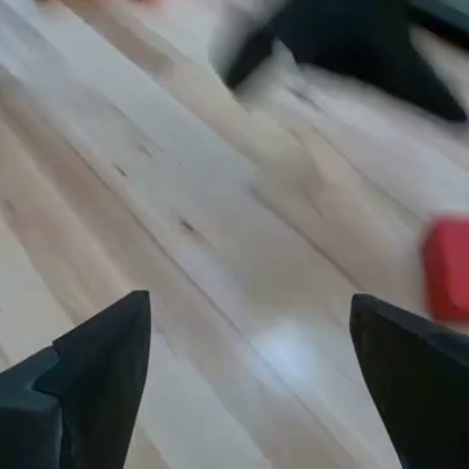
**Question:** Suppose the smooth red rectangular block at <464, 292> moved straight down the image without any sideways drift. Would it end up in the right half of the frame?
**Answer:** Yes.

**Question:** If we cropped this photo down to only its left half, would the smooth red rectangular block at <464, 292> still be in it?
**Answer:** No.

